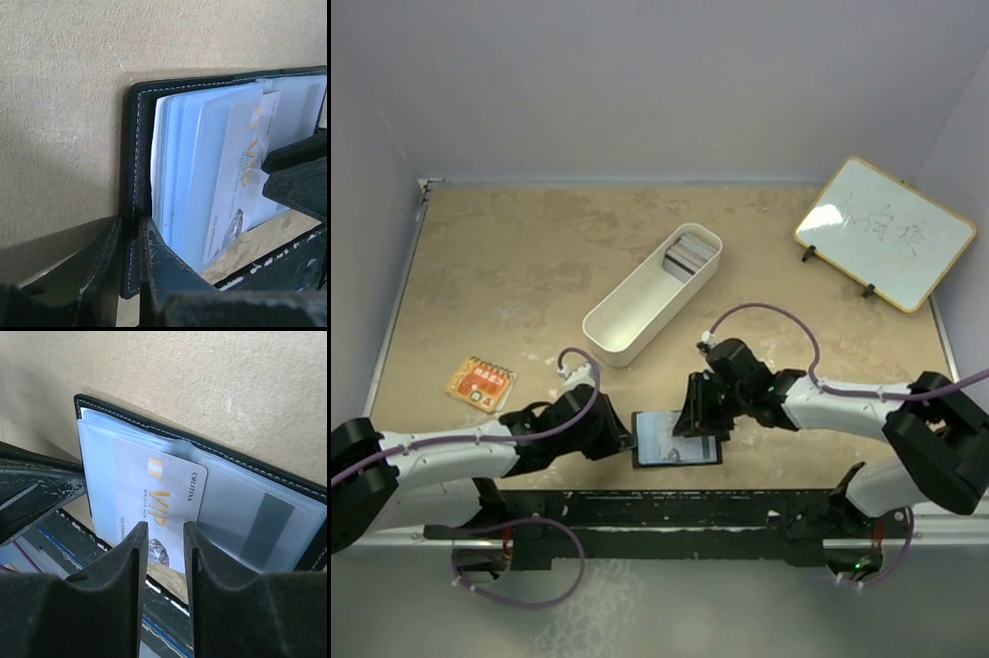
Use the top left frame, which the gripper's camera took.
**From the wrist camera view, how far is the holder at [136, 128] from the fingertips in millimeters? Just the number.**
44

